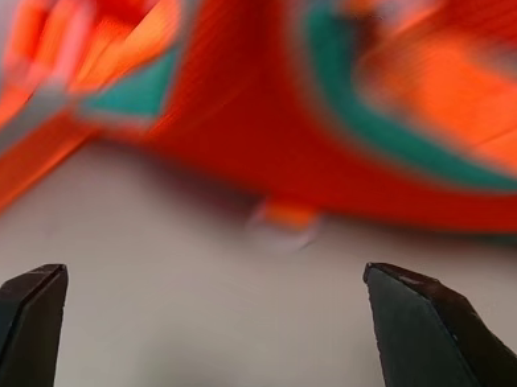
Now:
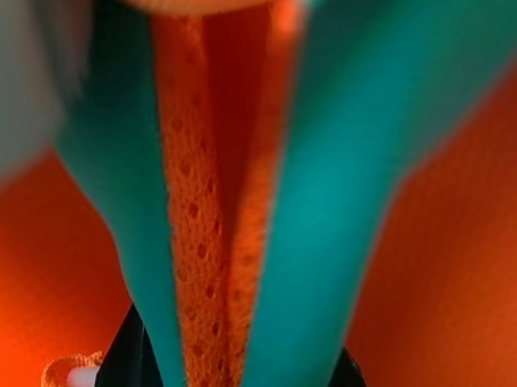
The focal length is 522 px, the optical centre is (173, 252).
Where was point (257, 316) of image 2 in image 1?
moved
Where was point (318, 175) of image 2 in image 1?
out of view
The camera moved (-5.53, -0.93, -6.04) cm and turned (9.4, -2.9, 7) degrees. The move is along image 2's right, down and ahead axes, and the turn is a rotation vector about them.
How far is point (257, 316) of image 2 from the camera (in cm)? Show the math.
In image 1: it moved, so can't triangulate
Estimated depth: about 7.1 cm
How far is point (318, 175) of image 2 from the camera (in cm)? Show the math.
In image 1: out of view, so can't triangulate
Estimated depth: about 6.2 cm
